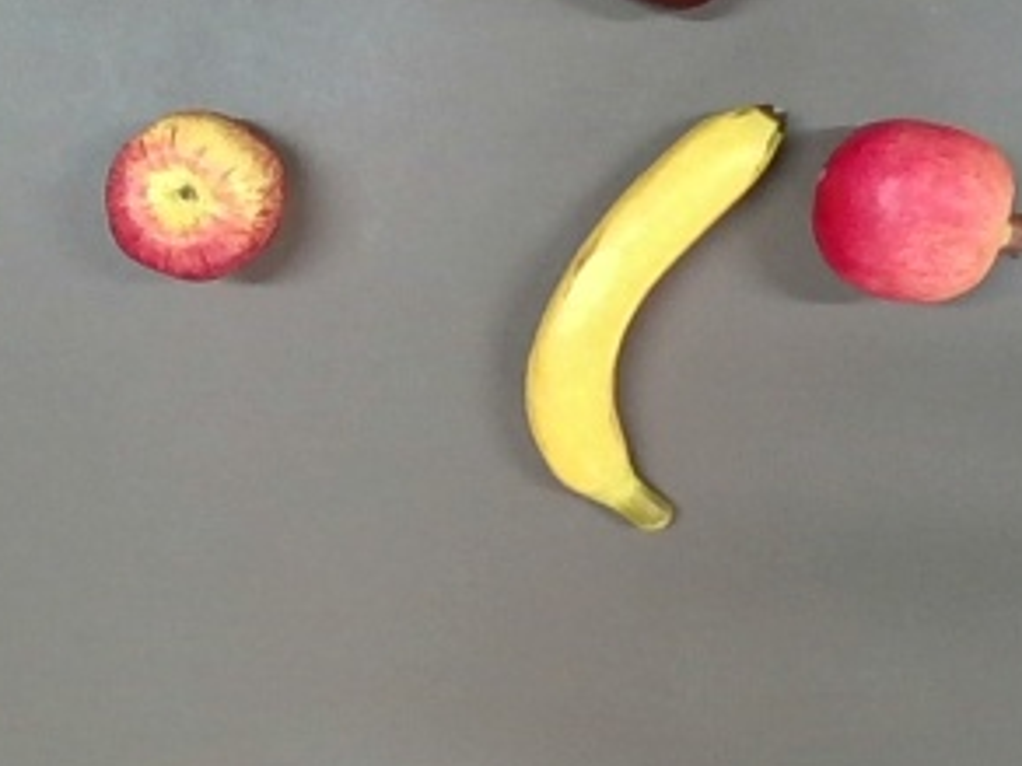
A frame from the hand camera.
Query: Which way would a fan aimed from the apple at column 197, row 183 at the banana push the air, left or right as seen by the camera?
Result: Right.
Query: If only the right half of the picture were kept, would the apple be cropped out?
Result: Yes.
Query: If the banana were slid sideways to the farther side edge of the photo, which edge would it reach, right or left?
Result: Left.
